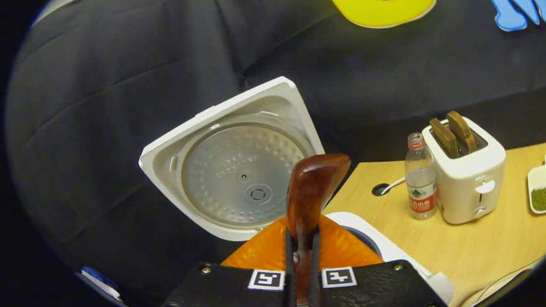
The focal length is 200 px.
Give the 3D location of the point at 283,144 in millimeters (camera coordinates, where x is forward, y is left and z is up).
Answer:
(243, -12, 12)

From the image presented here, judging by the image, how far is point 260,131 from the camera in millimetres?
231

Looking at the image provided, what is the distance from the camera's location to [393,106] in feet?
1.491

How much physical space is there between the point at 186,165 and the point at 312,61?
52.2cm

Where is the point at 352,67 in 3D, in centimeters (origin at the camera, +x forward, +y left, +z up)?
(47.5, -21.9, 26.9)

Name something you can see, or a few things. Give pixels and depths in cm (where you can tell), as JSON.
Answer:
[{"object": "pale wooden tabletop", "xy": [497, 238]}, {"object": "wooden spoon", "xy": [311, 192], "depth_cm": 9.4}]

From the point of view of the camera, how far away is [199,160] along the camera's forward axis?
0.772 ft

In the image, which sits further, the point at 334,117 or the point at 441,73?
the point at 334,117

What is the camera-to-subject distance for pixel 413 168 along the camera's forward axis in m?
0.284

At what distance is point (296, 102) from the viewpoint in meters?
0.219

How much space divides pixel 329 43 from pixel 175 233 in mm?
1039

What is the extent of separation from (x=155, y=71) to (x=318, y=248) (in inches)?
34.61

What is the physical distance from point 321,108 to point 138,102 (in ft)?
2.362

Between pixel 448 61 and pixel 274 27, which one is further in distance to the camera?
pixel 274 27

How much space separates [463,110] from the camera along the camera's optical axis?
0.305m

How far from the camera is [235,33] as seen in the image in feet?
2.287

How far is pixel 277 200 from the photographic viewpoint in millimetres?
288

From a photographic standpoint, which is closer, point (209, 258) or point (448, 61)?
point (448, 61)
